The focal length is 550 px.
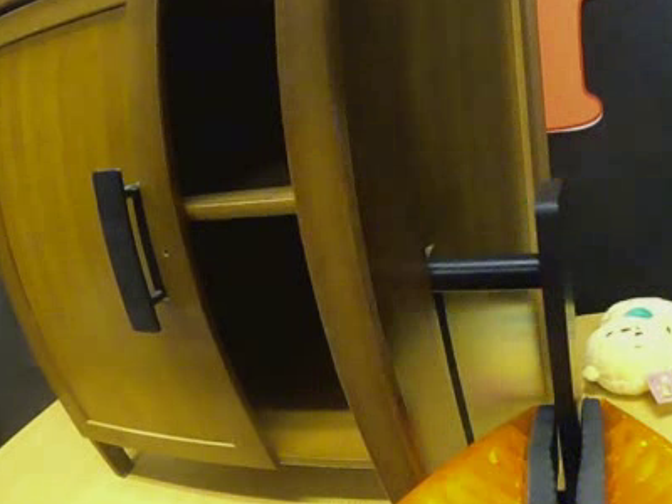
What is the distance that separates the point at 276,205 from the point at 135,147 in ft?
0.431

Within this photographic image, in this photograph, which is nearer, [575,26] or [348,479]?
[348,479]

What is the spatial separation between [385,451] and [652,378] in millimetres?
617

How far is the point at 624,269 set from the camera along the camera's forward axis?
956mm

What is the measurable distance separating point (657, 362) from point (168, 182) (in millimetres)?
651

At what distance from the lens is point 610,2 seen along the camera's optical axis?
0.792 meters

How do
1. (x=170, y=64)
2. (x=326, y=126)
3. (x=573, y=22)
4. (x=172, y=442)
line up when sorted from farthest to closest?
1. (x=573, y=22)
2. (x=172, y=442)
3. (x=170, y=64)
4. (x=326, y=126)

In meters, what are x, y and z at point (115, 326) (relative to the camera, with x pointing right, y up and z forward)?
(-0.220, -0.084, 0.488)

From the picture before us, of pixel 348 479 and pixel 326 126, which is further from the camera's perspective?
pixel 348 479

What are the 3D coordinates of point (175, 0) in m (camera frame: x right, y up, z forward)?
(-0.166, 0.236, 0.428)

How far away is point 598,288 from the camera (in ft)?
3.243

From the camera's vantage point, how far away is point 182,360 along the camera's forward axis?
0.481m

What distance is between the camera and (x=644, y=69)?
32.00 inches

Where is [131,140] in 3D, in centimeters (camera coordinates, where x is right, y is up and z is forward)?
(-17.4, 9.1, 41.4)

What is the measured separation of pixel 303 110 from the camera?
0.129 metres

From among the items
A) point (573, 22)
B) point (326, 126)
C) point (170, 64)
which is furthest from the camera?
point (573, 22)

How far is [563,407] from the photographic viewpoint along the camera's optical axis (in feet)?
0.379

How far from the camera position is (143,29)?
382 millimetres

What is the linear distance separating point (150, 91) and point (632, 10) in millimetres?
863

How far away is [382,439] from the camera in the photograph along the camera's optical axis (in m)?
0.156

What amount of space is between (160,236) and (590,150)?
0.801 metres

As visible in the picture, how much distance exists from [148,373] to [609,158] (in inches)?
34.17
